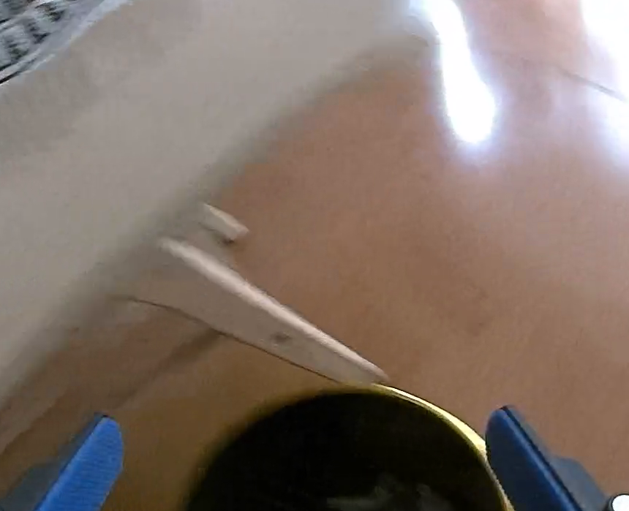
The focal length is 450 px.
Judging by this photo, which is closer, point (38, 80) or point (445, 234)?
point (38, 80)

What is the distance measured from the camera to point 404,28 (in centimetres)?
23.2

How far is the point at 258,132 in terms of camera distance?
0.207 metres

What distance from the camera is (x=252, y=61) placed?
263mm

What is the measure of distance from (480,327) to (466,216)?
20.2 cm

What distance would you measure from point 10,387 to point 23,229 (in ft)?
0.366

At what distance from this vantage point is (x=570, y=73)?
85.3cm

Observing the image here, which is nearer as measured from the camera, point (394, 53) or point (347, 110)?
point (394, 53)

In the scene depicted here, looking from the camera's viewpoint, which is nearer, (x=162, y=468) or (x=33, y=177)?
(x=33, y=177)

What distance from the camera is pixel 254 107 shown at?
0.222 metres

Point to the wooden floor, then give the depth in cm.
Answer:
(560, 289), 57.4 cm

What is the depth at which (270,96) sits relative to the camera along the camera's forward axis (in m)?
0.224

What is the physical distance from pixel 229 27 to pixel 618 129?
30.48 inches

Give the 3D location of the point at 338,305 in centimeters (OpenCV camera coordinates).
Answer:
(3.5, 7.5, 66.6)

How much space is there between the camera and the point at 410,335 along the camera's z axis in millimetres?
603

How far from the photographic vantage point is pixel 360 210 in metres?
0.770

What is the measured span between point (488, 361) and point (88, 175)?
0.508m

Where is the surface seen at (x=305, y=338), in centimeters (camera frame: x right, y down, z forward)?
(-0.9, 7.9, 42.2)
